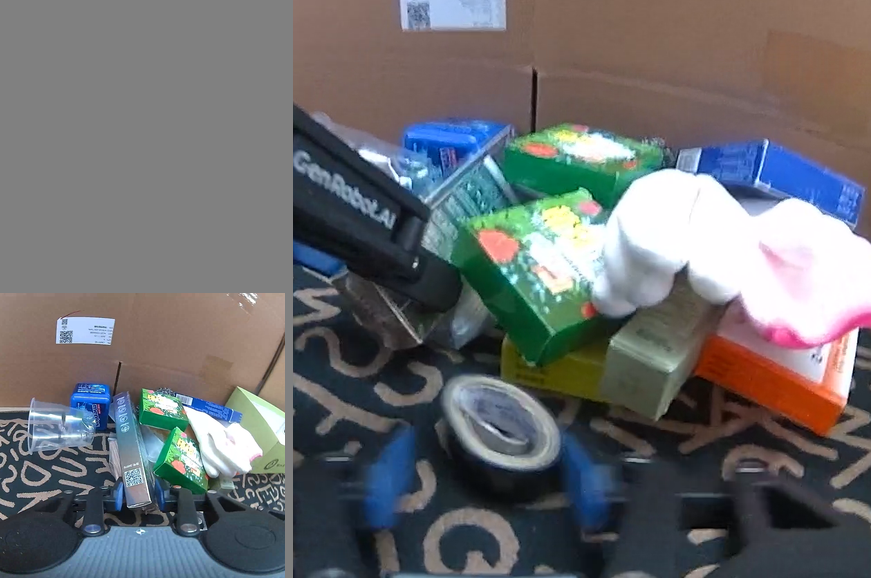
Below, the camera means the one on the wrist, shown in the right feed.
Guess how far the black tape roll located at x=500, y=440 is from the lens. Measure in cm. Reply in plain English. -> From where the picture was taken, the black tape roll located at x=500, y=440 is about 14.6 cm away.
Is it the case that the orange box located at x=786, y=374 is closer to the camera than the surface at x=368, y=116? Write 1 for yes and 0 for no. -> 1
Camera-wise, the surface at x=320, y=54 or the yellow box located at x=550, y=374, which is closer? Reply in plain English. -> Depth-wise, of the surface at x=320, y=54 and the yellow box located at x=550, y=374, the nearer is the yellow box located at x=550, y=374.
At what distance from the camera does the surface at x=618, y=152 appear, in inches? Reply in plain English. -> In camera coordinates, the surface at x=618, y=152 has a depth of 9.7 in.
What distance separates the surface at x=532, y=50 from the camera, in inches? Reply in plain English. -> The depth of the surface at x=532, y=50 is 11.7 in.
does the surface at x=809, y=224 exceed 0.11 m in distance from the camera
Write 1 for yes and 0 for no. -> 1
